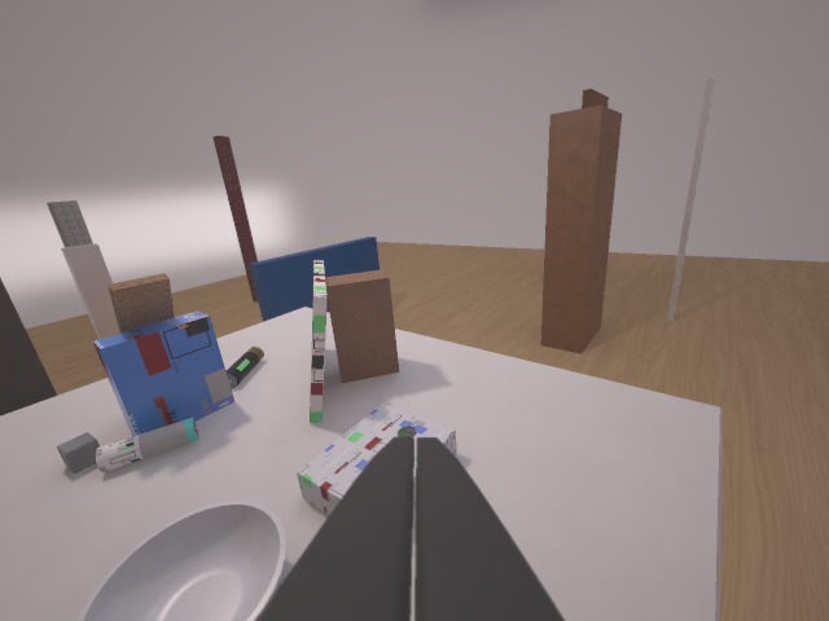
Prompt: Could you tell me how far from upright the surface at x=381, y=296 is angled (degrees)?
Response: 0°

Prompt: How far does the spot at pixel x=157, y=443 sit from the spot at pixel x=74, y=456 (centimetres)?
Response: 6.3 centimeters

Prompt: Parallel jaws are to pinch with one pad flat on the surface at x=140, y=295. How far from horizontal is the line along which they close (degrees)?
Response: 29°

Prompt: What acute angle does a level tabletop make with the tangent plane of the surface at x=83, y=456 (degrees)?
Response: 90°

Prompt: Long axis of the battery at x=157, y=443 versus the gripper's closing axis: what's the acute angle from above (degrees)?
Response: 30°

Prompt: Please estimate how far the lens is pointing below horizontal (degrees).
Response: 20°

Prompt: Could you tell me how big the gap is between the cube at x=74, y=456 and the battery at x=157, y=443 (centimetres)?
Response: 0.9 centimeters

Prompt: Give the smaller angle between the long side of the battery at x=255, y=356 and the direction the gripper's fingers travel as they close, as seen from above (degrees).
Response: 89°

